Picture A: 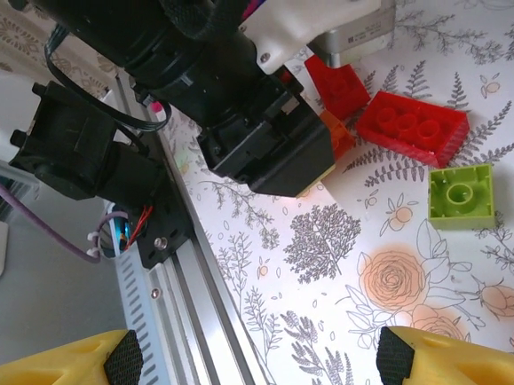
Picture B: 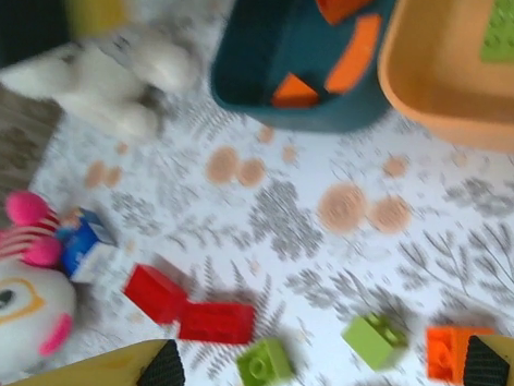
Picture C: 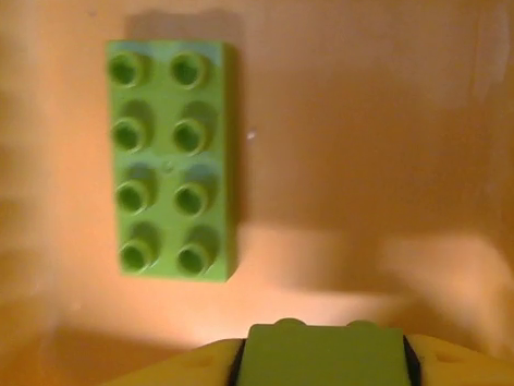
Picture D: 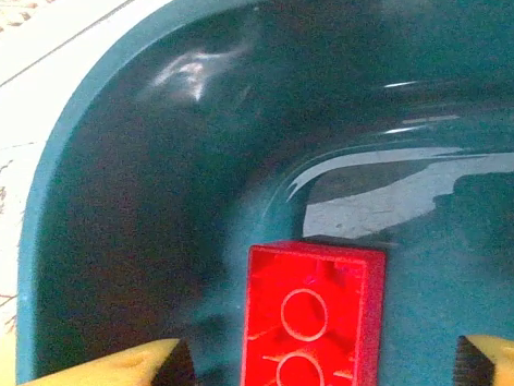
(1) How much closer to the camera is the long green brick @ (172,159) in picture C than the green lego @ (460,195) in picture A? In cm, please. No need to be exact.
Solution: 9
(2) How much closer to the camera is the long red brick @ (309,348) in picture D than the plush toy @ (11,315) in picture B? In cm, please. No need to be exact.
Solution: 30
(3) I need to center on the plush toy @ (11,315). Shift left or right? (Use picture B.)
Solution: left
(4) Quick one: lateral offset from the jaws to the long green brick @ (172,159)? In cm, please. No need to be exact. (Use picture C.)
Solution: left 4
